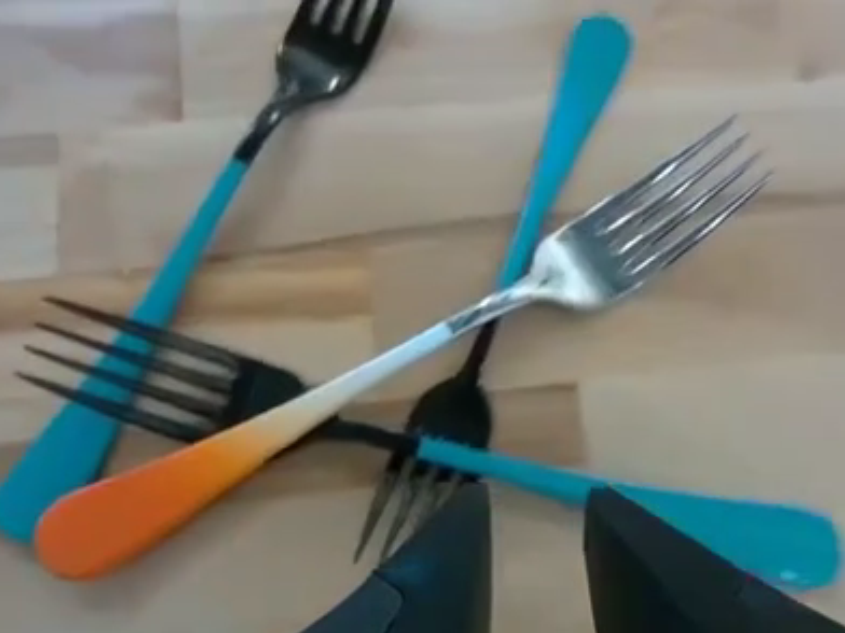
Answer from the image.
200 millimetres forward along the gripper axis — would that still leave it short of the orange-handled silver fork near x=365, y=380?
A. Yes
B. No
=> B. No
